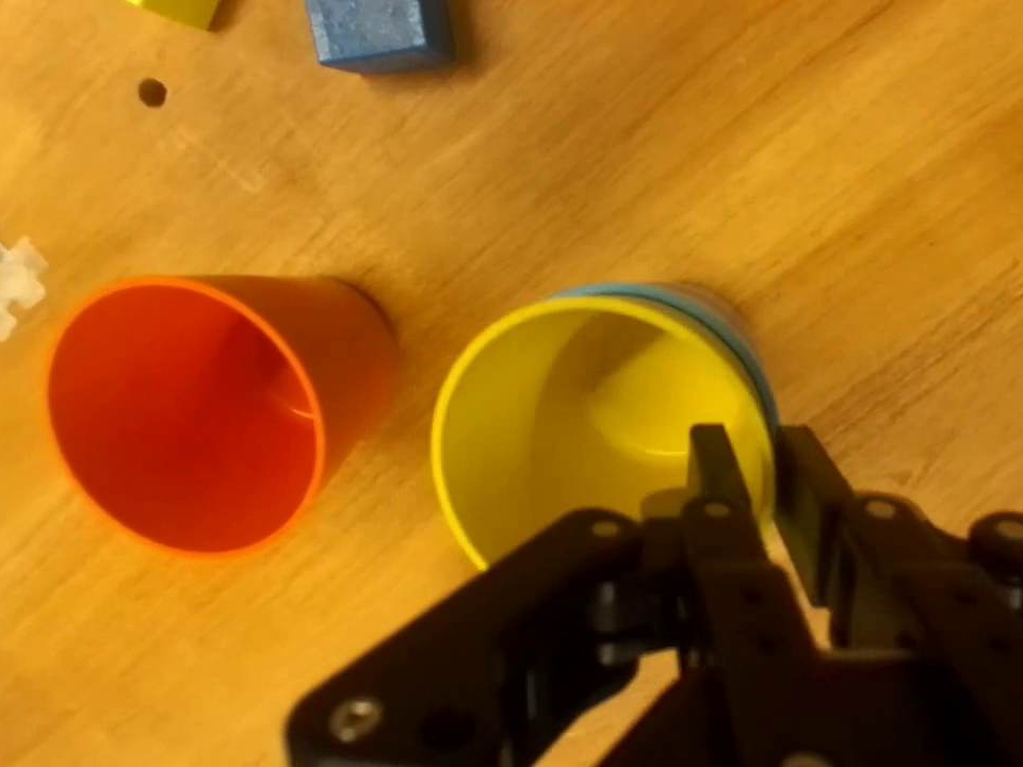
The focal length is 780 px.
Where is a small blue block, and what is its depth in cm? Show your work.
Location: (377, 35)
Endpoints: (313, 36), (452, 36)
Apparent span = 452 − 313 = 139 px
Actual span ≈ 4.0 cm
Distance from the camera = focal length × actual span / apparent span = 780 × 4.0 / 139 = 22.4 cm
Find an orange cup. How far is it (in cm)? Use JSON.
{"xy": [222, 374], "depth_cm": 27.4}
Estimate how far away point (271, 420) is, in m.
0.283
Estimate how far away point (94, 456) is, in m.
0.218
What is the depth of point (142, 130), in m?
0.270
